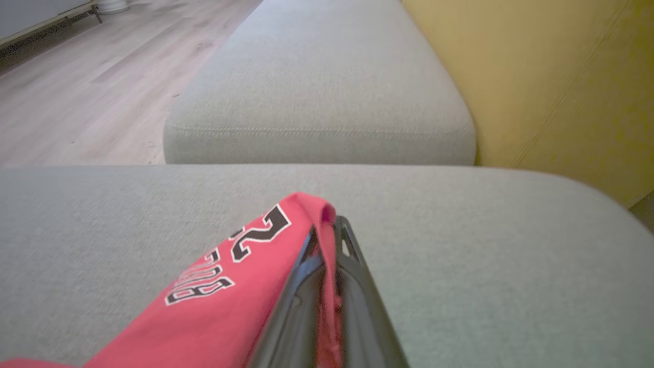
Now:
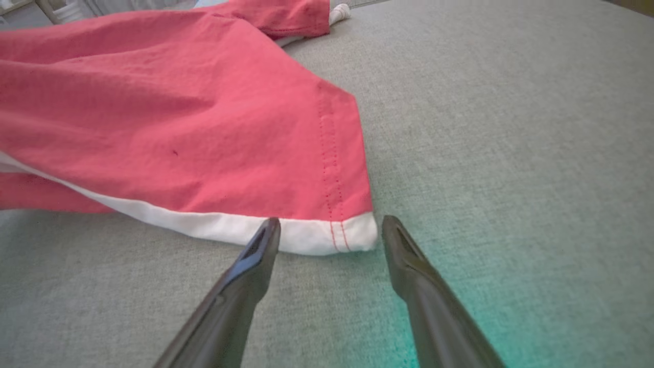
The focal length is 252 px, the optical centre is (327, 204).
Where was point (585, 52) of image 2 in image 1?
out of view
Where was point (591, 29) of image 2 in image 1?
out of view
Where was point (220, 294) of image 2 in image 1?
on the gripper
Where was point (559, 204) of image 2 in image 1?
out of view
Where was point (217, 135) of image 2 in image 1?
out of view
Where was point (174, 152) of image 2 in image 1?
out of view
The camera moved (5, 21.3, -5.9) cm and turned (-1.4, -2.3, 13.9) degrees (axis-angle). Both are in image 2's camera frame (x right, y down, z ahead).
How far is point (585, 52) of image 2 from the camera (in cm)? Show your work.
In image 1: out of view, so can't triangulate
Estimated depth: about 16.9 cm
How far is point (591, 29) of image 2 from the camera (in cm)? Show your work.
In image 1: out of view, so can't triangulate
Estimated depth: about 18.9 cm
